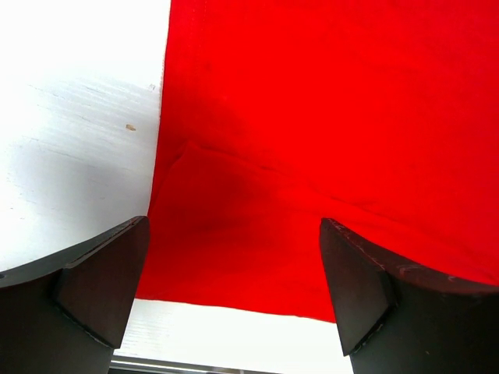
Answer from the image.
Looking at the gripper, is the red cloth at (348,111) off to its left or its right? right
How far forward until the jaws are level with the red cloth at (348,111)? 10.1 centimetres
